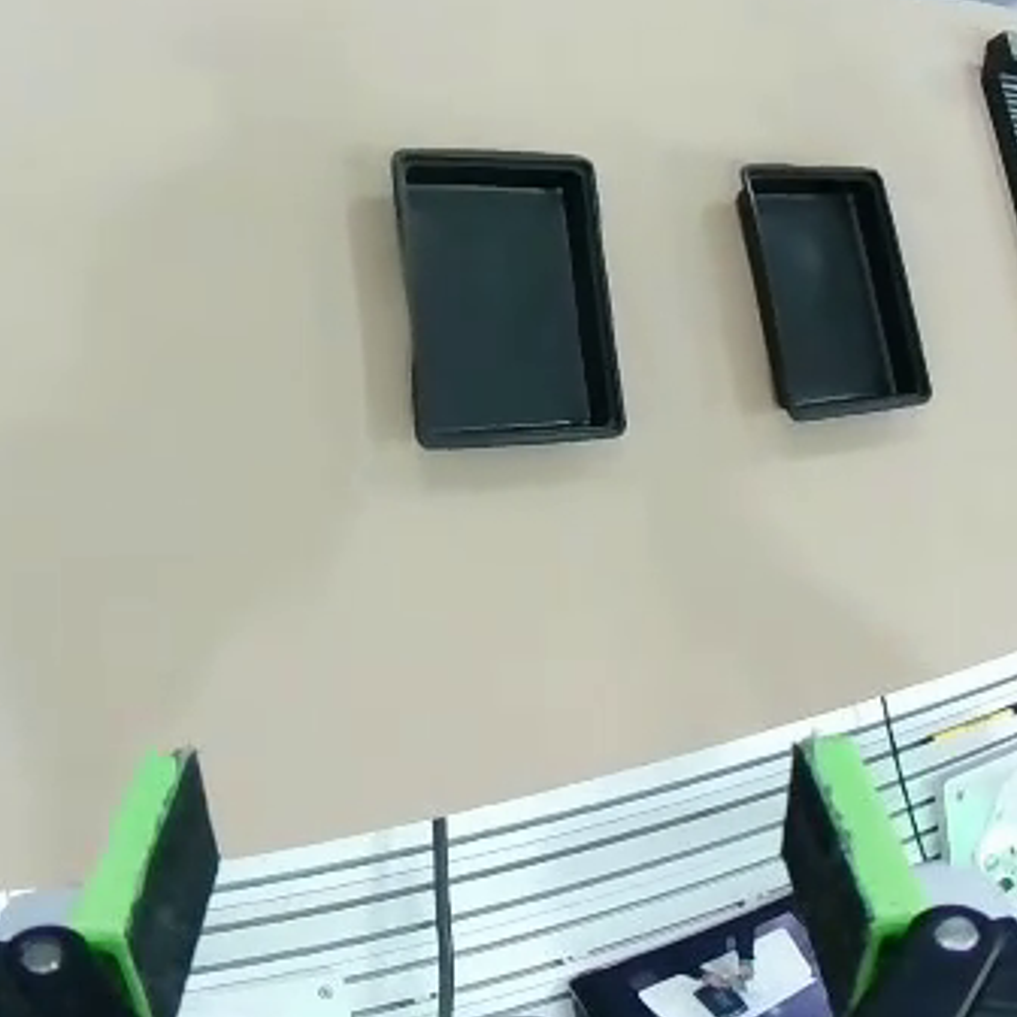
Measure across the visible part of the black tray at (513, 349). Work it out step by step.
True span: about 13.0 cm
Opposite edges: (410, 303), (606, 286)
Span in the image = sqrt((606 - 410)^2 + (303 - 286)^2) = 197 px
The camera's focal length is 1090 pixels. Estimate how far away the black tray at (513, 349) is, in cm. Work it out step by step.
Distance = focal length * true span / span in the image = 1090 * 13.0 / 197 = 71.9 cm
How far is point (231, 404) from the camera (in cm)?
63.3
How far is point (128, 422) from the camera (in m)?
0.61
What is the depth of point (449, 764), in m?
0.65
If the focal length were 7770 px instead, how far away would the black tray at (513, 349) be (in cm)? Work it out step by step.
Distance = focal length * true span / span in the image = 7770 * 13.0 / 197 = 512.7 cm
